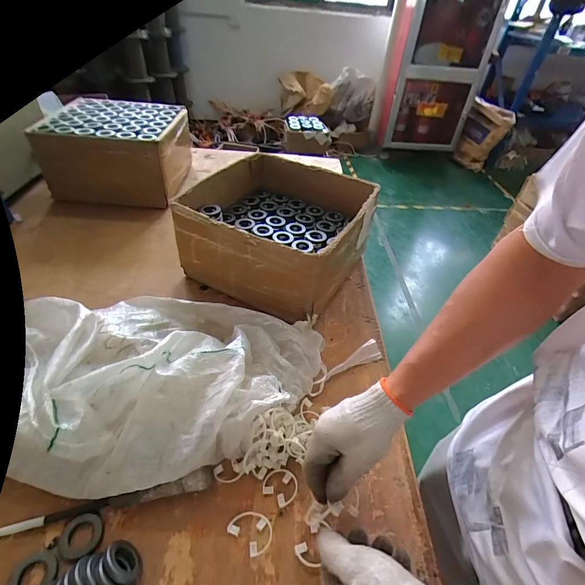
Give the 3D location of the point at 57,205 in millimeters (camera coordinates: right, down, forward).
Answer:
(-619, -230, 909)

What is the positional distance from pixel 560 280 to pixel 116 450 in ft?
1.686

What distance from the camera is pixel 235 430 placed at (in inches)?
16.08

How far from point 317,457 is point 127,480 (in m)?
0.220

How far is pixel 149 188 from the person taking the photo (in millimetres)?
915

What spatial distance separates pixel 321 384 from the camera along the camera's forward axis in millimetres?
558

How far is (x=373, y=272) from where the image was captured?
2.056 m

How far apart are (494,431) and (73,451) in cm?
48.5

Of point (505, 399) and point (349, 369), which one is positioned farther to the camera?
point (349, 369)

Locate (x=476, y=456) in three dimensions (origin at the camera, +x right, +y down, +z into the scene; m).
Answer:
(0.217, 0.194, 0.408)

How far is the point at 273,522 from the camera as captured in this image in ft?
1.366

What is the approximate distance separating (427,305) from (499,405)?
1494 mm

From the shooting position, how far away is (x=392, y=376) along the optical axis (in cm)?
38.0

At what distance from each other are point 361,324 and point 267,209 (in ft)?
1.140

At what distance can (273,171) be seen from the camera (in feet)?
2.638

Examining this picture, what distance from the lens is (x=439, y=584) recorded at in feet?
1.251

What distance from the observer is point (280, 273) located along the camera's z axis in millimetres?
577

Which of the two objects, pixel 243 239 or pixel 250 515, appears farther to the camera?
pixel 243 239

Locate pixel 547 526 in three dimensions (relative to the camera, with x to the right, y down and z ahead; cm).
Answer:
(20.8, 19.1, 28.2)

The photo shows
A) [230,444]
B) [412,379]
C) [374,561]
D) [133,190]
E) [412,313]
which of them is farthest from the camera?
[412,313]

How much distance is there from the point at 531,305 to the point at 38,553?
0.588 meters

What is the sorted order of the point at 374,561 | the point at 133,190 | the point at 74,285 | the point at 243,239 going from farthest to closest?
1. the point at 133,190
2. the point at 74,285
3. the point at 243,239
4. the point at 374,561

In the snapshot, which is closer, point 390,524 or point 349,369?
point 390,524
